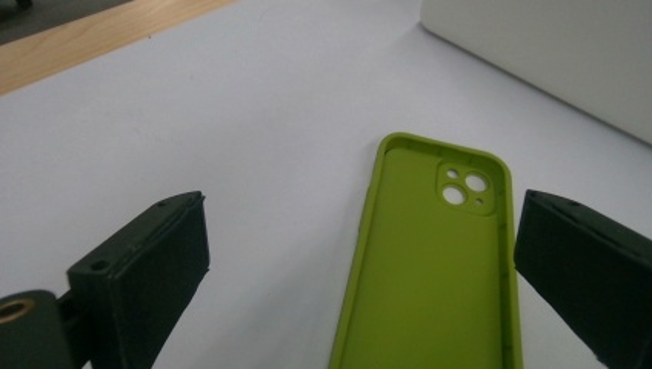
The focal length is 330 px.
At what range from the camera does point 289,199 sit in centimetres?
18.4

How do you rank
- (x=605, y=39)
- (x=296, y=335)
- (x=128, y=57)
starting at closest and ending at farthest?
1. (x=296, y=335)
2. (x=605, y=39)
3. (x=128, y=57)

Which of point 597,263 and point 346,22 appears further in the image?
point 346,22

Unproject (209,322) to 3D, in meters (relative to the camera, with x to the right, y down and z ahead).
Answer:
(-0.051, 0.061, 0.146)

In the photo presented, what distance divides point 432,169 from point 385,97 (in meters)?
0.067

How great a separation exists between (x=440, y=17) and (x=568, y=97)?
0.111m

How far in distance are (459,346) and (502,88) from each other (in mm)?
191

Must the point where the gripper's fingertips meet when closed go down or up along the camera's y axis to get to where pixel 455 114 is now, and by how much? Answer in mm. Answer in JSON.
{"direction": "up", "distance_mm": 56}

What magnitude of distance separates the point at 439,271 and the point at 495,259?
0.105 ft

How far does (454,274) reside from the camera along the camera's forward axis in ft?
0.537

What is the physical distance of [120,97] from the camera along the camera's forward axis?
219 mm

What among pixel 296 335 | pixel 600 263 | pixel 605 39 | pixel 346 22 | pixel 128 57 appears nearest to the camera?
pixel 600 263

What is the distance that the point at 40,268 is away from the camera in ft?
0.508

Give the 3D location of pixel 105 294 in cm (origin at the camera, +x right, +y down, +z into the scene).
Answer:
(-3.8, 1.9, 5.7)

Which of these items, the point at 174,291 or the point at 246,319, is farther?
the point at 246,319

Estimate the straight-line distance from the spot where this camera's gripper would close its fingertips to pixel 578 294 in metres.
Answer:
0.064

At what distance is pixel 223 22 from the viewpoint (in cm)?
27.5

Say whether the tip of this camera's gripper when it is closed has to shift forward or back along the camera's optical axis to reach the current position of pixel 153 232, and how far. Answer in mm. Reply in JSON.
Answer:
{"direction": "back", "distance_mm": 44}

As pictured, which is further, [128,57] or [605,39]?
[128,57]

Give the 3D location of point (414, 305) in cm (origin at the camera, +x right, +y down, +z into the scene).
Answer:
(4.1, 5.6, 15.4)

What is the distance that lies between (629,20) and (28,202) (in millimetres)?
343

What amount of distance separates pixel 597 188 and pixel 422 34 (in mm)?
174

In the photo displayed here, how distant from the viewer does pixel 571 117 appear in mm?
235

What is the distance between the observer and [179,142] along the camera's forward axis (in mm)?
202

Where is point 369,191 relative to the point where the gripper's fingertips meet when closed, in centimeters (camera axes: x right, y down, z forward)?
(1.4, -0.4, 7.1)

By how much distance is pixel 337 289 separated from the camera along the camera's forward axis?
0.158 m

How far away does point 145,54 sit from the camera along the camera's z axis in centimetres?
24.5
